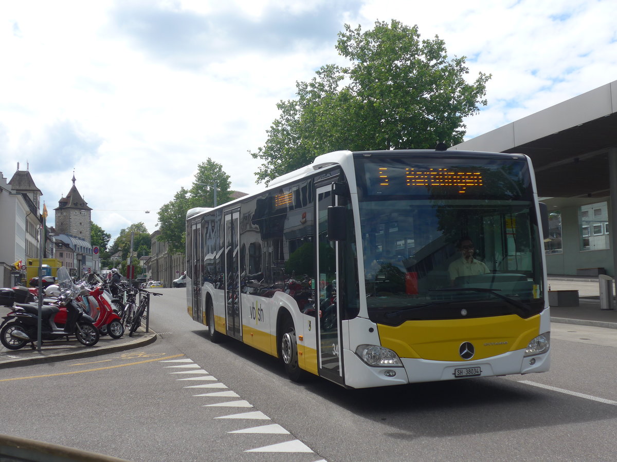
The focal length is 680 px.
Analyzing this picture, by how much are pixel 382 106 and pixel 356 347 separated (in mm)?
32336

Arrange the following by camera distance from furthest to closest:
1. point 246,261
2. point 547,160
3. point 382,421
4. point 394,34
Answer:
1. point 394,34
2. point 547,160
3. point 246,261
4. point 382,421

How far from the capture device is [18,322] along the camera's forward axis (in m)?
13.3

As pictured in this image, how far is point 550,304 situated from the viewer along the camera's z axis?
969 inches

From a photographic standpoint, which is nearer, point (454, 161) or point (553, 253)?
point (454, 161)

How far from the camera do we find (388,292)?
6.98m

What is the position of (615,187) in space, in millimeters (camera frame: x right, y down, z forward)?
(10064, -1443, 22234)

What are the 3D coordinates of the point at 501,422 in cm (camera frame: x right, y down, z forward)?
(181, 180, 636)

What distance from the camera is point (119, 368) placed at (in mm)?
11078

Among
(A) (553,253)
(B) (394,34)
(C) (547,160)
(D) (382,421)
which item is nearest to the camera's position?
(D) (382,421)

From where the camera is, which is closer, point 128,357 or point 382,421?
point 382,421

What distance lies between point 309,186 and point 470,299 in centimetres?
253

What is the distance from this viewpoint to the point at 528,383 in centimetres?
855

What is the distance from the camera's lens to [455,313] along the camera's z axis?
7023 millimetres

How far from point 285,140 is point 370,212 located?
50711 millimetres

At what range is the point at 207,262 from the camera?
14617mm

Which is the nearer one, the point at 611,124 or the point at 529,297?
the point at 529,297

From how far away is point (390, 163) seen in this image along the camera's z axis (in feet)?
24.3

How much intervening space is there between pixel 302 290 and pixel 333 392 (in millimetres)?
1326

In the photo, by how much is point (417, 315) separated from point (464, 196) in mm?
1482

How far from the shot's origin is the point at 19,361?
38.2 ft

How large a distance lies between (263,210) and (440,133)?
30.5 m

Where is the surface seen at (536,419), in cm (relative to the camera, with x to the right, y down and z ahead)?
(217, 180, 644)
